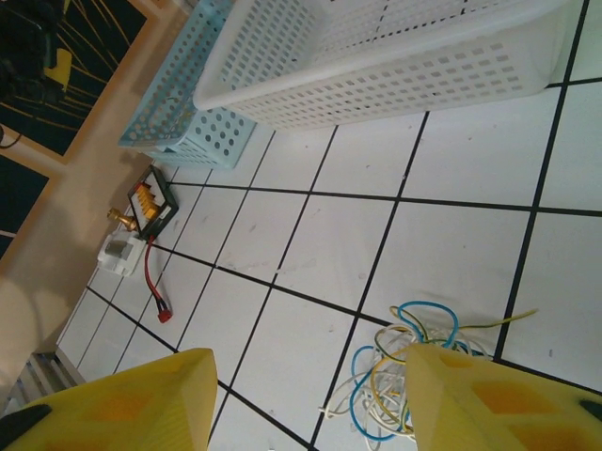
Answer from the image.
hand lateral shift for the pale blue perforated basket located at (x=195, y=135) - Left 12.6 cm
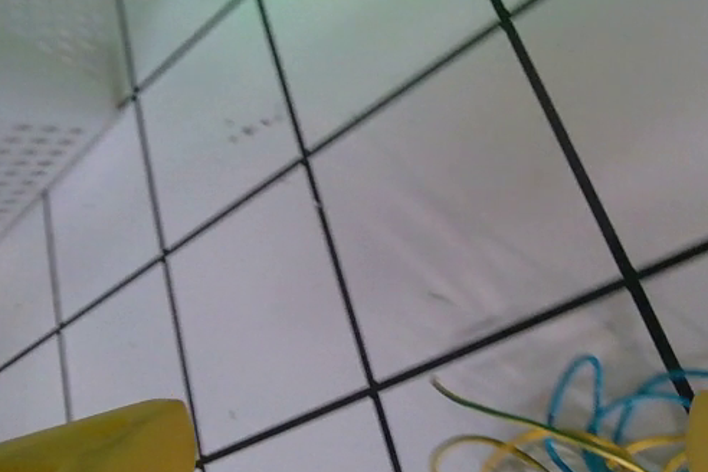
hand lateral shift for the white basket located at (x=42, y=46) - Left 18.9 cm
